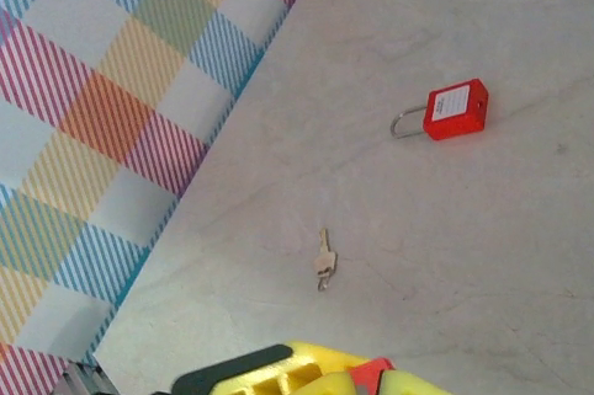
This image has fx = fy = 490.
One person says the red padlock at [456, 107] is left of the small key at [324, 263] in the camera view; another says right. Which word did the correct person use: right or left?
Right
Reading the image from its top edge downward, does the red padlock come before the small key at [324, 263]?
Yes
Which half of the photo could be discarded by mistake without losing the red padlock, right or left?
Left
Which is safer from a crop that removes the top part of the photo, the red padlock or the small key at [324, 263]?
The small key
